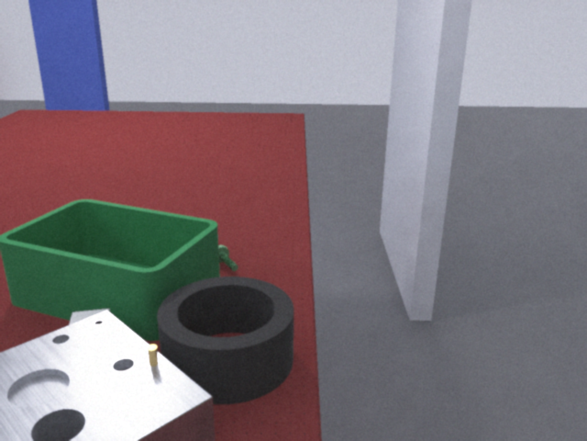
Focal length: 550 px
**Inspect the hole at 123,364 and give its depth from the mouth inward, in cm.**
0.7 cm

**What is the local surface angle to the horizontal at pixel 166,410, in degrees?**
0 degrees

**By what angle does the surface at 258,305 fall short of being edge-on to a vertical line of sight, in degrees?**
0 degrees

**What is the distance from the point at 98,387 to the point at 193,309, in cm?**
12.4 cm

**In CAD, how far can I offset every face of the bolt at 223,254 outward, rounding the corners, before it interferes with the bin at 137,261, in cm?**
1.6 cm

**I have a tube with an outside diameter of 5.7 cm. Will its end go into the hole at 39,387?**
no

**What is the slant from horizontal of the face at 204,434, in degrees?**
90 degrees

